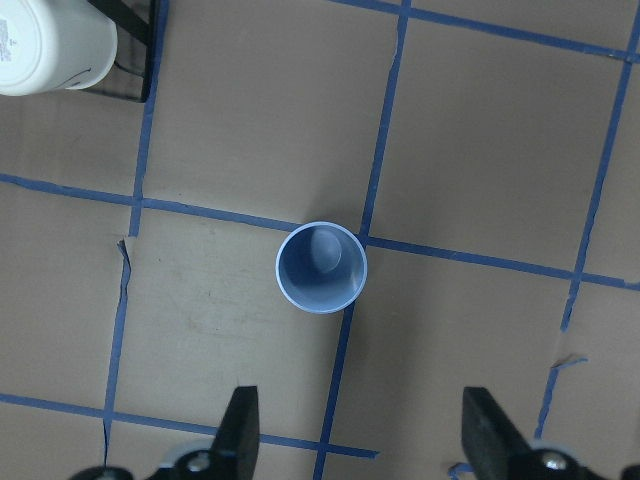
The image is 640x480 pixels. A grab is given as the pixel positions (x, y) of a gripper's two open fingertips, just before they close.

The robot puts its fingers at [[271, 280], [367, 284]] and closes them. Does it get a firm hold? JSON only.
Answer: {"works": true}

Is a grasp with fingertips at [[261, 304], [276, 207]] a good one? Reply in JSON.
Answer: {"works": false, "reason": "slips"}

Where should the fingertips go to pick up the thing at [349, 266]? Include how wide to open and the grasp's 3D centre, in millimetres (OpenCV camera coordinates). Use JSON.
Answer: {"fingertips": [[271, 269], [369, 255]], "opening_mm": 90, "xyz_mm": [-3, 21, 421]}

